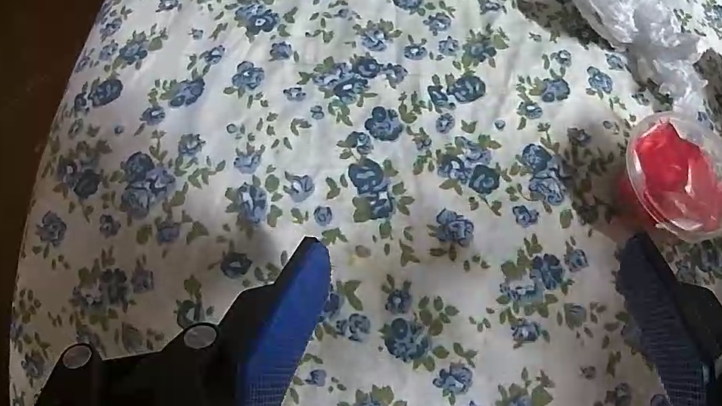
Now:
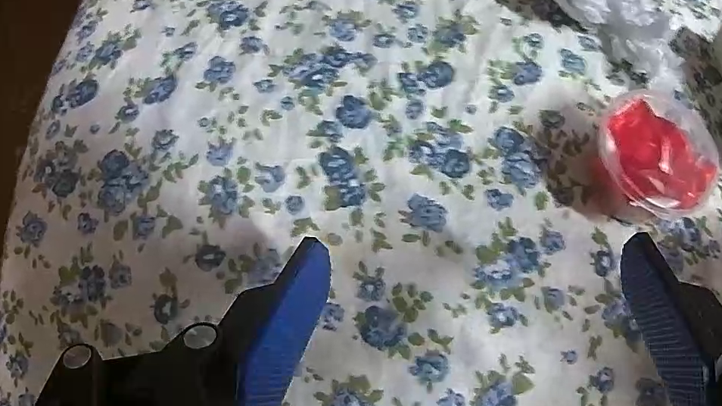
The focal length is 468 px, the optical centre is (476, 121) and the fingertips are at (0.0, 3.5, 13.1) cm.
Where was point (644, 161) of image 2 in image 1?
[668, 183]
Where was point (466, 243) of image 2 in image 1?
[492, 259]
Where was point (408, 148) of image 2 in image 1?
[437, 162]
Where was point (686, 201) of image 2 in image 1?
[708, 223]
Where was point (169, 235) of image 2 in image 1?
[195, 242]
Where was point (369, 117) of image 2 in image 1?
[399, 129]
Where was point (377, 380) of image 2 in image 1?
[400, 391]
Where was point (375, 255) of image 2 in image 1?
[403, 268]
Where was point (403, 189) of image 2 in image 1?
[431, 203]
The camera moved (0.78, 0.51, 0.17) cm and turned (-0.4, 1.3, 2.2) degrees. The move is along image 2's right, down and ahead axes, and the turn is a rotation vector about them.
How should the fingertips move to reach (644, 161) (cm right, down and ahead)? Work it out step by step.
In image 1: (668, 183)
Lens distortion: too large to triangulate
Depth by eye ≈ 16.7 cm
Right of the camera ≈ 6.3 cm
Down from the camera ≈ 1.5 cm
Offset = (right, down, depth) - fingertips = (6.3, 1.5, 16.7) - (0.0, 3.5, 13.1) = (6.3, -2.0, 3.6) cm
If I closed now, would that point be between the fingertips? no
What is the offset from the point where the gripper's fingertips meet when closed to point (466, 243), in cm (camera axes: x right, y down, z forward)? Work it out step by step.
In image 1: (492, 259)
Lens distortion: small
Corrected for the turn = (492, 259) rotated by (0.4, -1.3, -2.2) degrees = (487, 255)
Parallax in x = 487 - 466 = 21 px
Pixels from centre = 487 - 476 = 11 px
Depth = (focal length * move right - pixels from centre * move ahead) / parallax = (468 * 0.78 - 11 * 0.17) / 21 = (365.04 - 1.87) / 21 = 363.17 / 21 = 17.3 cm
Right of the camera = (x - centre x) * depth / focal length = (466 - 476) * 17.3 / 468 = -0.4 cm
Down from the camera = (y - centre y) * depth / focal length = (243 - 121) * 17.3 / 468 = 4.5 cm
Offset = (right, down, depth) - fingertips = (-0.4, 4.5, 17.3) - (0.0, 3.5, 13.1) = (-0.4, 1.0, 4.2) cm
If I closed now, would that point be between the fingertips? no
